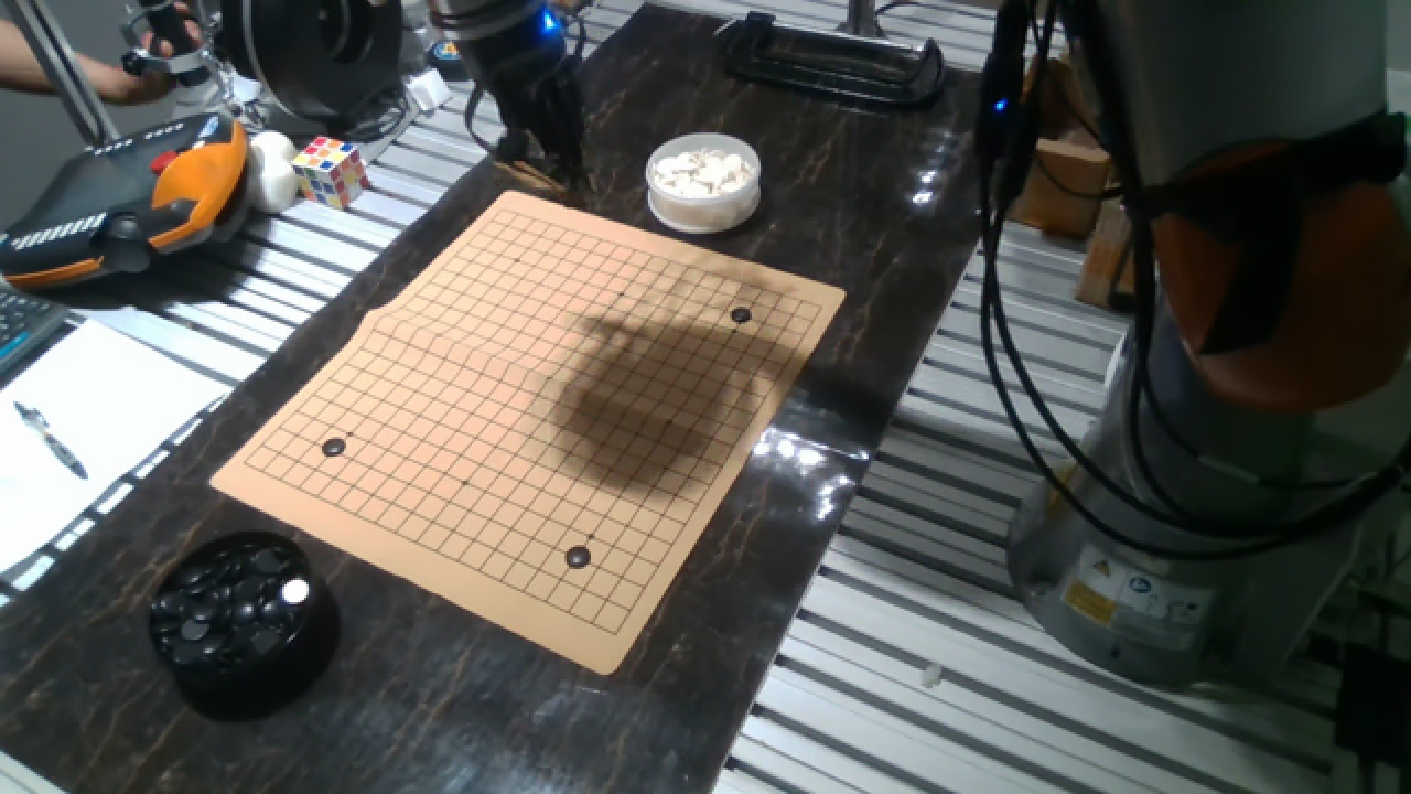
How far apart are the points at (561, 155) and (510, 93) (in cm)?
7.6
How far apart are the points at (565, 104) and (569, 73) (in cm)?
4.0
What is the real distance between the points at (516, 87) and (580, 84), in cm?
9.9
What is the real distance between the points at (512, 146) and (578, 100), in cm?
9.8
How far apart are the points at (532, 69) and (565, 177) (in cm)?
10.9
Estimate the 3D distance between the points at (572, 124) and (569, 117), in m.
0.006
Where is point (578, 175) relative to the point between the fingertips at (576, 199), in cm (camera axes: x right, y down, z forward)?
0.3, -1.7, -1.3
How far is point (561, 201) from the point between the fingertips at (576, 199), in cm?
2.3
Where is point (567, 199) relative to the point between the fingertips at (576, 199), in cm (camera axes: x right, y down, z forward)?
-0.4, 0.5, -2.6
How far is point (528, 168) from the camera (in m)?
0.754
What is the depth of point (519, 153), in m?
0.740
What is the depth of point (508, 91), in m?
0.729
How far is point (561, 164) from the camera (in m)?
0.795
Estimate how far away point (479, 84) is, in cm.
73.6
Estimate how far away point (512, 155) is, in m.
0.742
